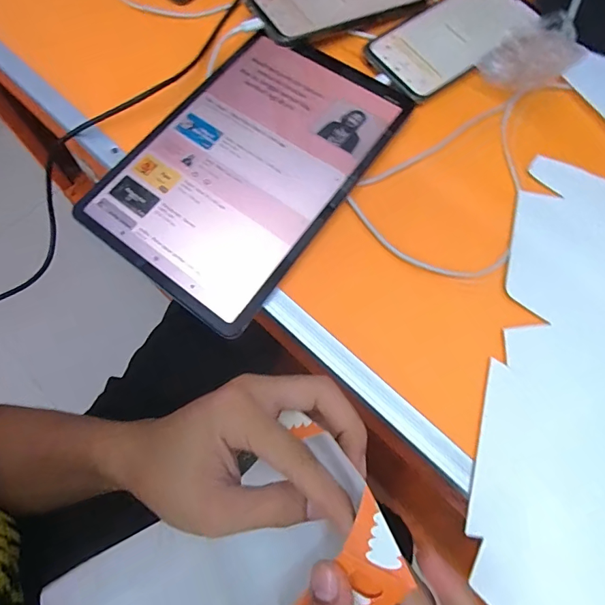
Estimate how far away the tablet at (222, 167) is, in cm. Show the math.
Edges: (326, 55), (152, 280)
True span ≈ 22.9 cm
Span in pixels = sqrt((326 - 152)^2 + (280 - 55)^2) = 284 px
Focal length ≈ 420 px
Distance = focal length * true span / span in pixels = 420 * 22.9 / 284 = 33.9 cm
